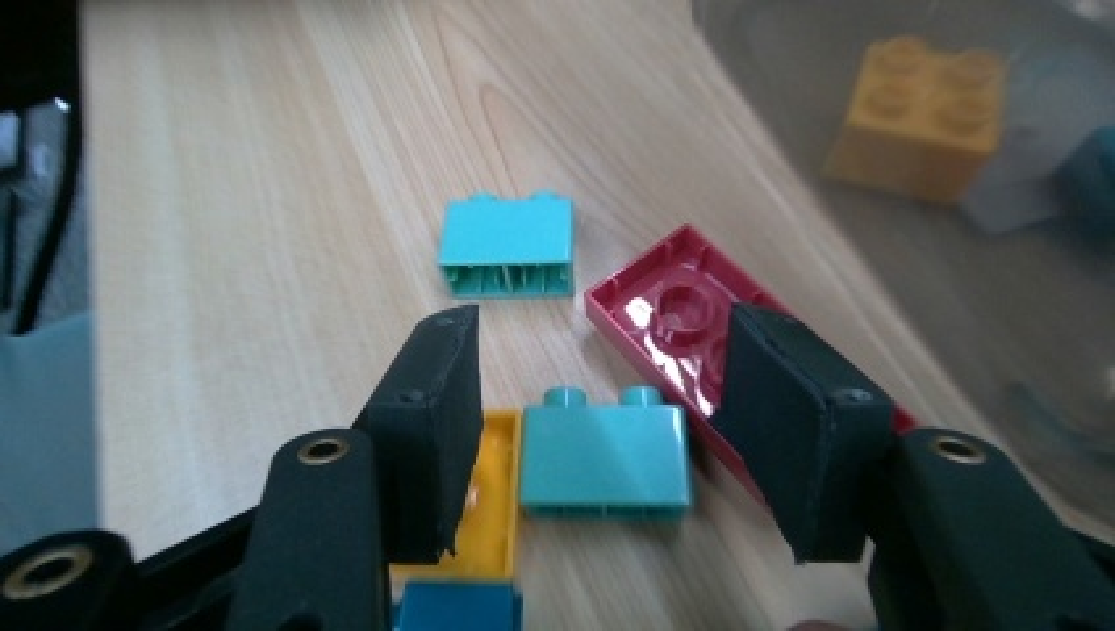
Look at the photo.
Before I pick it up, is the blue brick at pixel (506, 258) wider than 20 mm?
Yep
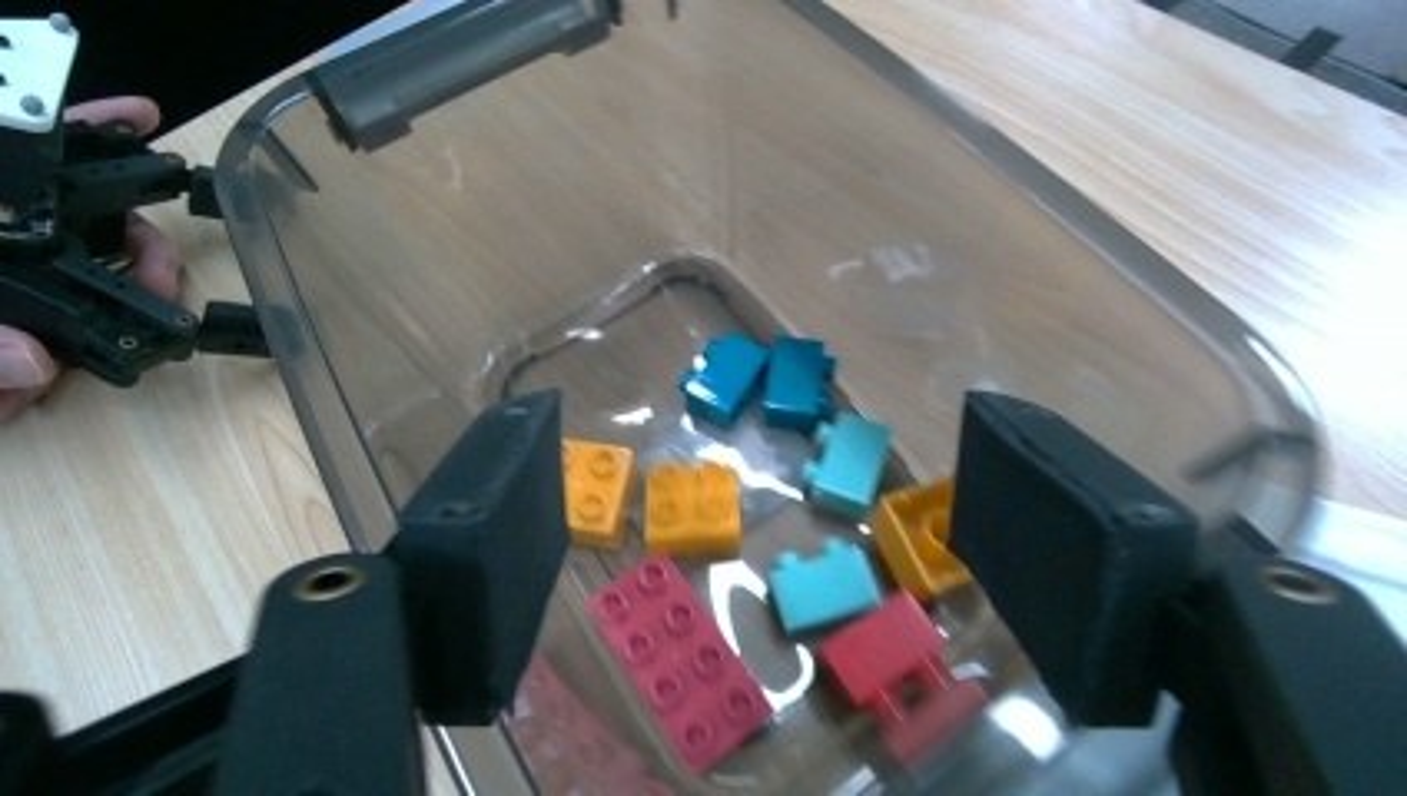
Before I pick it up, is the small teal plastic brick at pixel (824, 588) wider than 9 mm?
Yep
